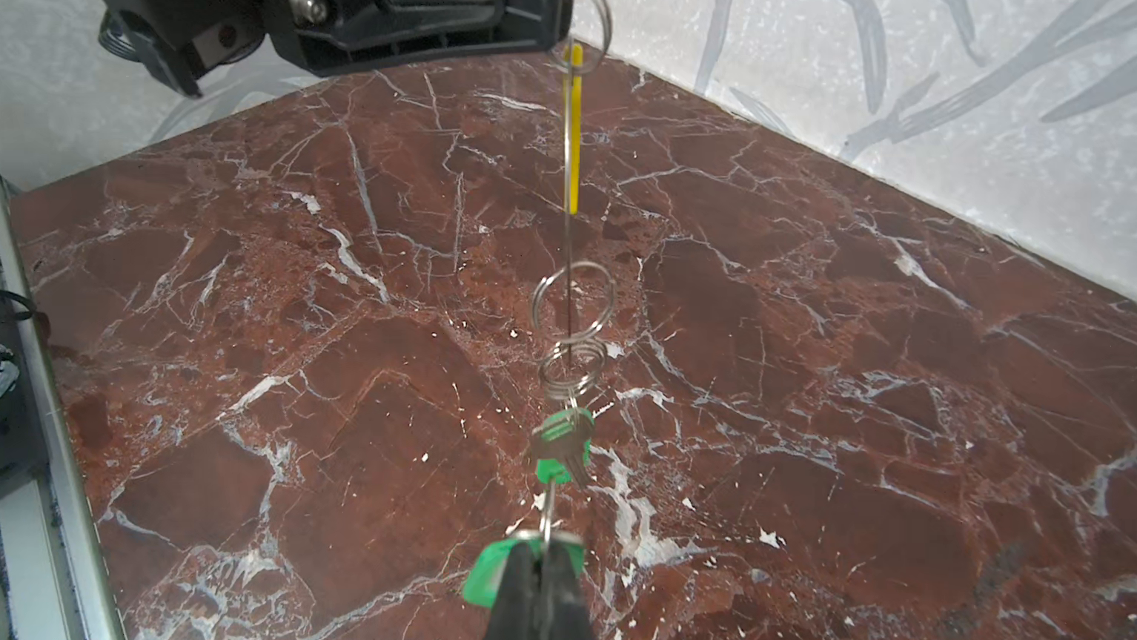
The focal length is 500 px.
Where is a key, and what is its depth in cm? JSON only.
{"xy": [562, 437], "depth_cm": 34.8}
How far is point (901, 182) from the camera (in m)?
0.56
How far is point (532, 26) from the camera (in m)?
0.12
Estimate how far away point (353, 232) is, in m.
0.49
